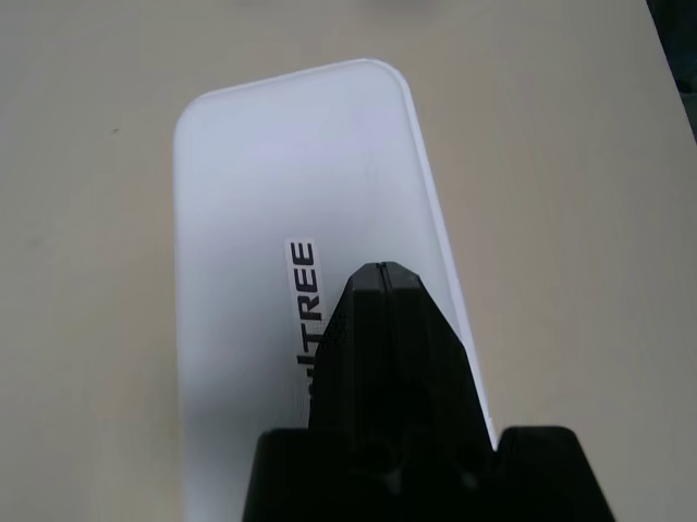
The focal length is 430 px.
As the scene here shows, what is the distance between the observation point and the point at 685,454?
0.12 metres

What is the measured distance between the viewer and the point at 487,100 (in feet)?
0.54

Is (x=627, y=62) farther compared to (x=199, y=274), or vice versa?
(x=627, y=62)

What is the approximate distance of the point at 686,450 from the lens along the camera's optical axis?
12.3 cm

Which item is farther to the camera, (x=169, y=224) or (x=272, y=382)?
(x=169, y=224)

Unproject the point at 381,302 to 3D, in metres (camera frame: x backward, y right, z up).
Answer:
(-0.088, 0.007, -0.009)

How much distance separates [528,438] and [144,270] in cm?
14.3

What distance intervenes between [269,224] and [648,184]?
131 millimetres

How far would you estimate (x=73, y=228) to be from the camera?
168 millimetres

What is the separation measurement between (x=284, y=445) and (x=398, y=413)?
17 millimetres

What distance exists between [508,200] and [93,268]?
15.5 cm

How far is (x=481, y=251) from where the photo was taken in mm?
148

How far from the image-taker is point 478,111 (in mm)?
164

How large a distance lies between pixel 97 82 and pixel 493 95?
168 mm

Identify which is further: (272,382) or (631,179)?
(631,179)

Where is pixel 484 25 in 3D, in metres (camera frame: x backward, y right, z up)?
(-0.175, 0.057, 0.096)

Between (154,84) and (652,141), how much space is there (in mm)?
198

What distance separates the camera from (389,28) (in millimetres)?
180

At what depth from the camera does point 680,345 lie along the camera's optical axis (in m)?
0.13

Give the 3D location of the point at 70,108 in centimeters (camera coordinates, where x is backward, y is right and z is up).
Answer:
(-18.5, -11.9, 6.6)

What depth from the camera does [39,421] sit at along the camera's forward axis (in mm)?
147
